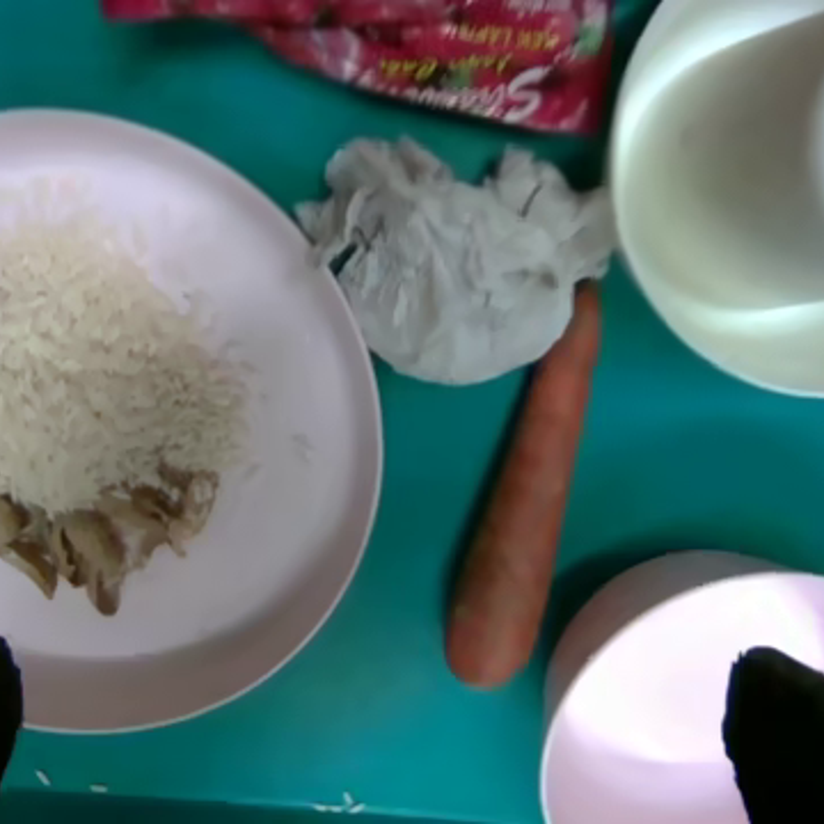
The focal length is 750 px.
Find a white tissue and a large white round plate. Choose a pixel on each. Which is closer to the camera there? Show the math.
White tissue: pixel (472, 255), depth ≈ 18.2 cm
Large white round plate: pixel (227, 605), depth ≈ 24.1 cm
Depths: 18.2 < 24.1
Closer: white tissue
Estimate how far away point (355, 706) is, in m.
0.253
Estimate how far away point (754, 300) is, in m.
0.174
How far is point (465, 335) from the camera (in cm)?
19.4
